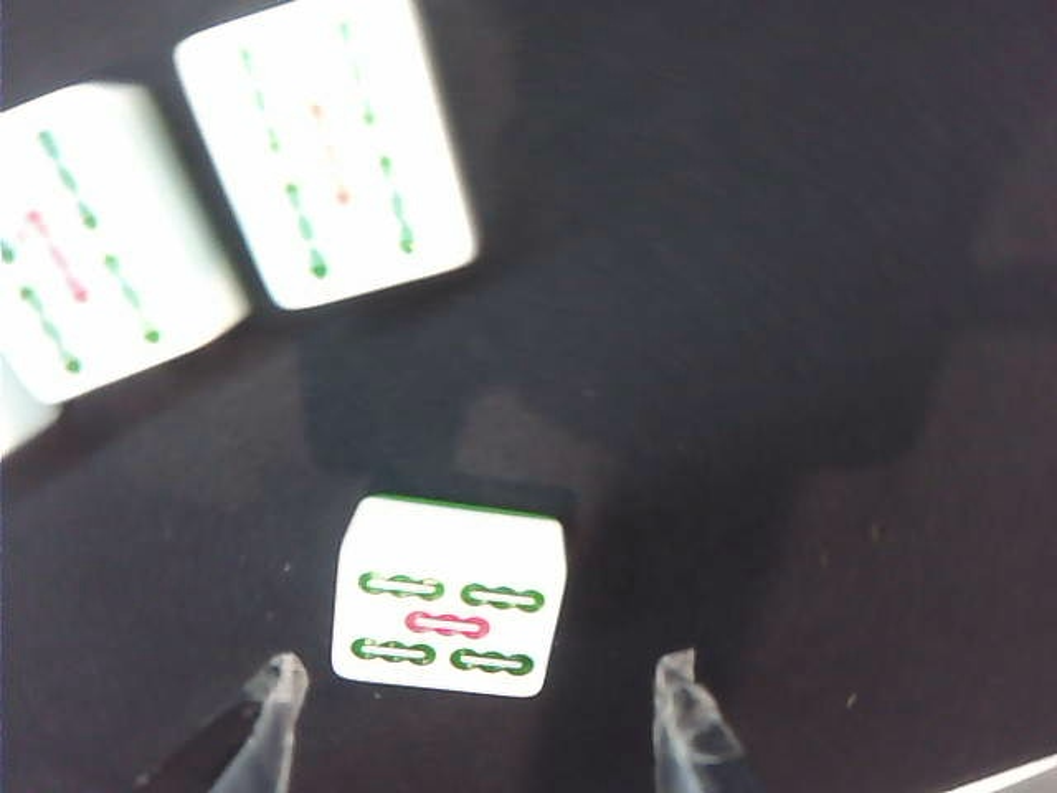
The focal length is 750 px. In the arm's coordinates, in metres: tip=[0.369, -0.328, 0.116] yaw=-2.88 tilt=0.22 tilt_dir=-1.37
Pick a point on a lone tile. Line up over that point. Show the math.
Lone tile: at (451, 595)
Spot straight below the gripper: (497, 478)
Error right in the image ~ -0.007 m
Error up in the image ~ -0.016 m
Image right, in the arm's axes = (cos(yaw), sin(yaw)) = (cos(-2.88), sin(-2.88)) = (-0.966, -0.259)
Image up, in the arm's axes = (-sin(yaw), cos(yaw)) = (0.259, -0.966)
Move = error right * image right + error up * image up = -0.007 * (-0.966, -0.259) + (-0.016) * (0.259, -0.966) = (0.003, 0.017) m
Target = tip + move = (0.369, -0.328) + (0.003, 0.017) = (0.372, -0.311) m
Distance to move = sqrt(0.003**2 + 0.017**2) = 0.017 m
Already lined up (within 0.02 m)? 0.017 < 0.02, so yes
